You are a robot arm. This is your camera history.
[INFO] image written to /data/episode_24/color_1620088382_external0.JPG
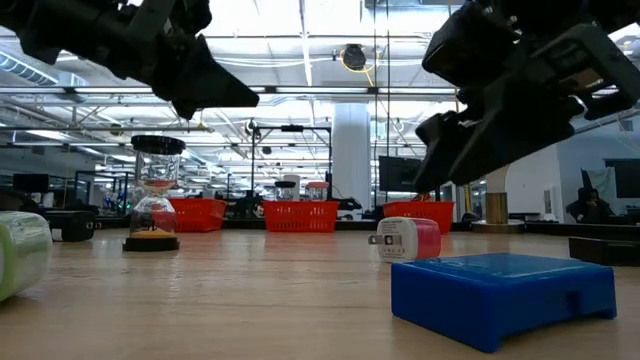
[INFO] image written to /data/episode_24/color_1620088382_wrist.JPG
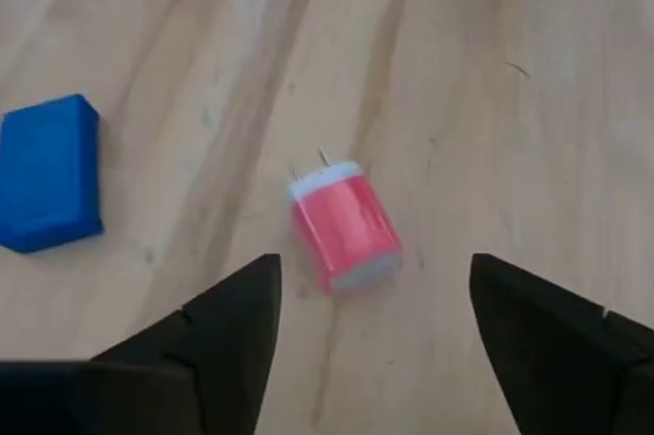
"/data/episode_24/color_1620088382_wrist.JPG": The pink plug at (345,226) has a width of 3 centimetres.
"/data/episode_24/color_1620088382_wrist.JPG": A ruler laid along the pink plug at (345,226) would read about 5 centimetres.
